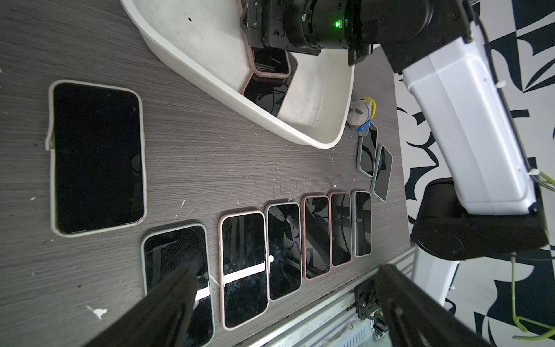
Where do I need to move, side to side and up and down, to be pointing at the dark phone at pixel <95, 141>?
Left 209 millimetres, up 15 millimetres.

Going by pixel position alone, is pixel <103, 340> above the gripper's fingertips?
No.

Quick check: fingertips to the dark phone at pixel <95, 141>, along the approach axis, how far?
About 144 millimetres.

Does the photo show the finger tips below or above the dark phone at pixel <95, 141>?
Below.

